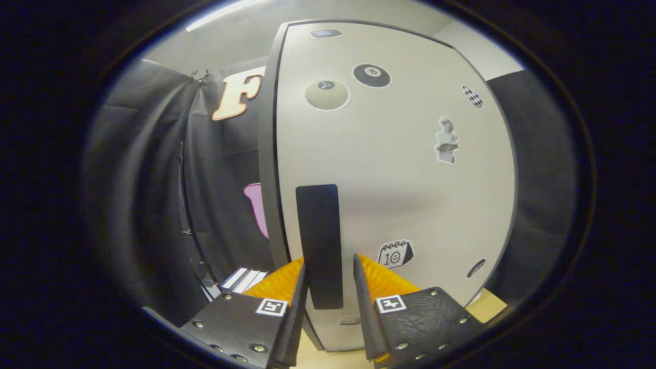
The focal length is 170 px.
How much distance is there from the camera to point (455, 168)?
0.152m

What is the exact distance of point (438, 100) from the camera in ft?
0.474

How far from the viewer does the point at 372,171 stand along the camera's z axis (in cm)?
14.8

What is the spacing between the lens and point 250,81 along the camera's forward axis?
0.543 m

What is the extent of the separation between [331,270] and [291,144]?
0.439 ft

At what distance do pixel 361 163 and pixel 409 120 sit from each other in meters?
0.077

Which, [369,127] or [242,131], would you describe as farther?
[242,131]

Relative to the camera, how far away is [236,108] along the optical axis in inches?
22.21

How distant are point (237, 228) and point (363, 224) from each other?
65.5 centimetres

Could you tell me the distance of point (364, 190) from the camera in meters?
0.148

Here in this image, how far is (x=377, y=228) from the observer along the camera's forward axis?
15.4 cm

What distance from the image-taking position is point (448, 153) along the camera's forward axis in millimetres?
149

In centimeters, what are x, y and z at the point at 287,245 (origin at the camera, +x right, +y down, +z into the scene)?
(-4.1, 5.7, 14.2)

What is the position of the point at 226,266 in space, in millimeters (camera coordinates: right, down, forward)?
(-520, 422, 624)

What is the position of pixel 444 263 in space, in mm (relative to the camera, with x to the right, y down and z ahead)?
(150, 111, 168)

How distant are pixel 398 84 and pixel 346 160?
0.405 ft

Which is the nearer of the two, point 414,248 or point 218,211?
point 414,248

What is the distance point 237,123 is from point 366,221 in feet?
2.325

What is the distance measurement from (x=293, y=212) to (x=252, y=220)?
1.886 feet

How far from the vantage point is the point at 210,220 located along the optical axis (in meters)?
0.602
